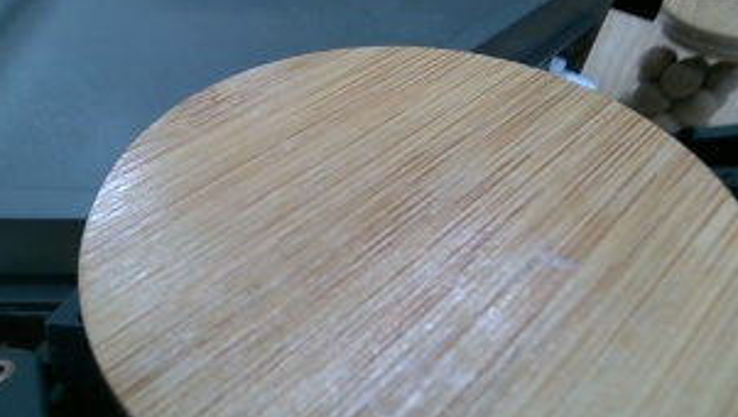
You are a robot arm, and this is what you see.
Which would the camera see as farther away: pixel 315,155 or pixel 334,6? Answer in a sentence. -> Pixel 334,6 is the farther one.
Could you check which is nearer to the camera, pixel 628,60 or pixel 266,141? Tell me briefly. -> Pixel 266,141, I think.
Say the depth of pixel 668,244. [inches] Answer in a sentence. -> It's 2.7 inches away.
